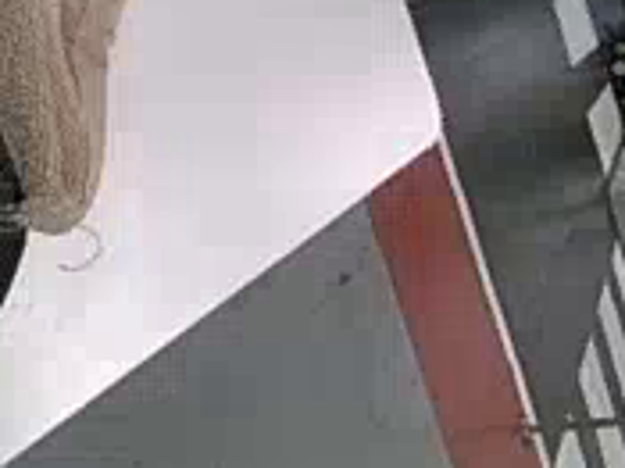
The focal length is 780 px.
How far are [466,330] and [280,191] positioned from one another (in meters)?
2.666

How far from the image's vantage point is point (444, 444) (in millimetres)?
2560

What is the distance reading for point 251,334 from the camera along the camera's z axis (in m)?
1.734

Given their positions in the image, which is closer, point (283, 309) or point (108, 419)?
point (108, 419)

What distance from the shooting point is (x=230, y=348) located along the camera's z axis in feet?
5.420

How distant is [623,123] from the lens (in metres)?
8.239

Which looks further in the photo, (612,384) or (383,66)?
(612,384)

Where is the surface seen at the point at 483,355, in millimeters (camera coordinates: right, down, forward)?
(665, 472, 3062)

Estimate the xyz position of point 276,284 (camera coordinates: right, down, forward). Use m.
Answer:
(-0.087, 0.119, 1.867)

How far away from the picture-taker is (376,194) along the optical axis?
8.348 ft

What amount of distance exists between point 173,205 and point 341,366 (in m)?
1.780

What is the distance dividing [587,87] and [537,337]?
370.8 centimetres

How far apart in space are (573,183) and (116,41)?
5.308 metres

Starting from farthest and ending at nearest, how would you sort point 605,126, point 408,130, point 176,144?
point 605,126, point 408,130, point 176,144

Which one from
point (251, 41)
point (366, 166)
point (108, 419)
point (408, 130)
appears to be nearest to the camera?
point (251, 41)

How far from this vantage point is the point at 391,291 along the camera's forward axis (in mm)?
2452

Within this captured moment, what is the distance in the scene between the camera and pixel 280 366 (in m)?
1.814

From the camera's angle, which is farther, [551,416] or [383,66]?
[551,416]

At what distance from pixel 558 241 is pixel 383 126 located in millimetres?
4267

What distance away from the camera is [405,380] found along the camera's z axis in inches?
94.50

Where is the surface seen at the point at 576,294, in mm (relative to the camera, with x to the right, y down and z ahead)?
(1543, 354, 4606)

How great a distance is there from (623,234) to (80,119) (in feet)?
21.565

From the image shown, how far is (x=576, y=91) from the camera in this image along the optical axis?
20.384 ft
